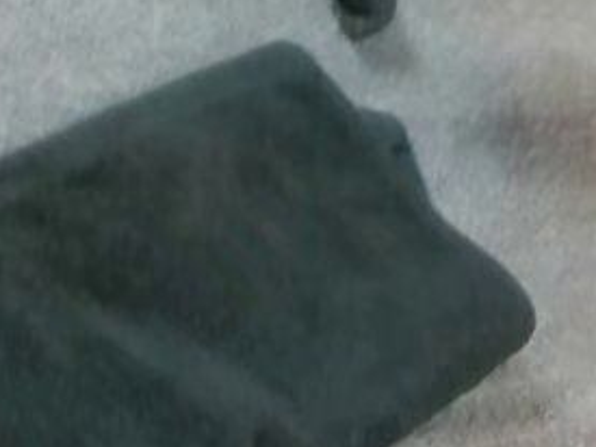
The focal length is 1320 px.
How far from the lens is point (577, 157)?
0.570 metres

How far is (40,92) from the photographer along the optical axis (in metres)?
0.445

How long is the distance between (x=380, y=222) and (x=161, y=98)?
3.64 inches

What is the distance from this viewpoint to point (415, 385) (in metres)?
0.459

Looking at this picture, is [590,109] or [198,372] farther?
[590,109]

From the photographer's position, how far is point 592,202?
22.12 inches

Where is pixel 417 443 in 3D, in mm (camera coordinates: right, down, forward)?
(42, 77, 456)

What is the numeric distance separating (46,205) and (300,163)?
103 mm

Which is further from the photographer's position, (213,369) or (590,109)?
(590,109)

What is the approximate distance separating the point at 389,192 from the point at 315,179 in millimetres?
32

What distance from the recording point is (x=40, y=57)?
1.482 feet

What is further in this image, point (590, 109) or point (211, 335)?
point (590, 109)

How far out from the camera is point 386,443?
0.444 metres

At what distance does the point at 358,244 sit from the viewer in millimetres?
479

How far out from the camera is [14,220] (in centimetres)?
41.2

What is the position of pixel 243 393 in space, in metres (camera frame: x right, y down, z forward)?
(-0.017, 0.055, 0.421)

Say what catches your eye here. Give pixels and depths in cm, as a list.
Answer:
- folded towel [55,402]: 39.1 cm

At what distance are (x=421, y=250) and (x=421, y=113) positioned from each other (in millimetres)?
68
